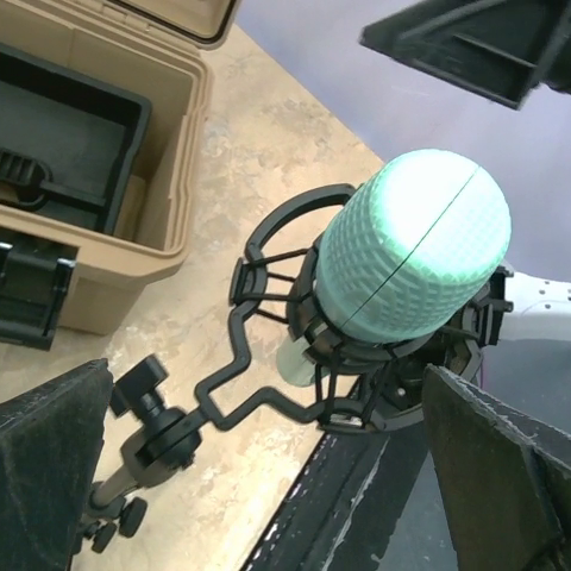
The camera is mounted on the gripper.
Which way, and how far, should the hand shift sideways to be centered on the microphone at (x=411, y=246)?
1.4 inches right
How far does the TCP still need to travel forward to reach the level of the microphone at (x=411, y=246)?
0.2 inches
